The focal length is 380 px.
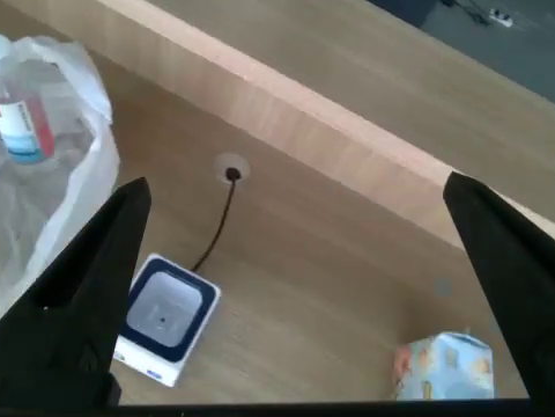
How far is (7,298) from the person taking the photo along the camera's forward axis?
38.6 cm

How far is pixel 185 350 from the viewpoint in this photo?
416 millimetres

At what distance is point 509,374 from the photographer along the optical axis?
0.55m

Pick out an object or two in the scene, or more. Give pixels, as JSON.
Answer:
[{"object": "scanner", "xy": [169, 316]}]

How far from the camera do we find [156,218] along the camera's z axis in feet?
1.60

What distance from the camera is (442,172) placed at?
36.7 cm

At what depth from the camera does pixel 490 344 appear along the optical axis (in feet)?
1.90

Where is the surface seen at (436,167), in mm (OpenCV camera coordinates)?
(153, -40, 368)

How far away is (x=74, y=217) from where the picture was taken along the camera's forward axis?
1.448ft

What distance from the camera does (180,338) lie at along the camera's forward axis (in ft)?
1.38
